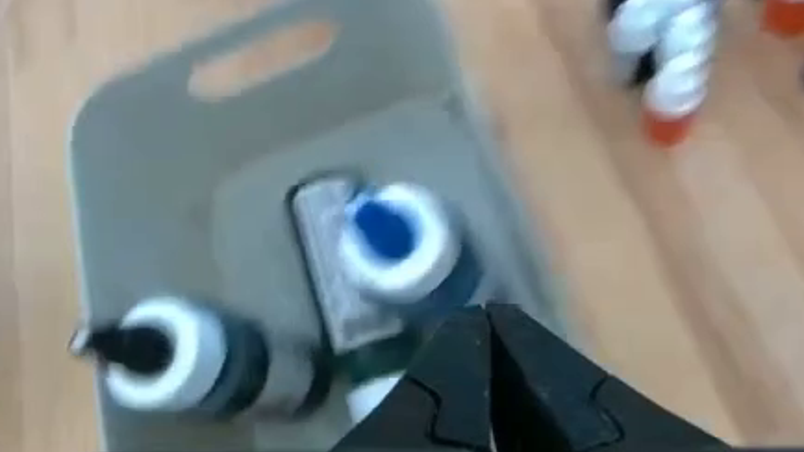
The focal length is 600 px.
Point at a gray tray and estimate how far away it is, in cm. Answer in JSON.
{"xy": [189, 163], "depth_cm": 26.7}
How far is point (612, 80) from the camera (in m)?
0.258
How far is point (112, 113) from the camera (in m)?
0.227
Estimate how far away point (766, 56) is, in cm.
24.7
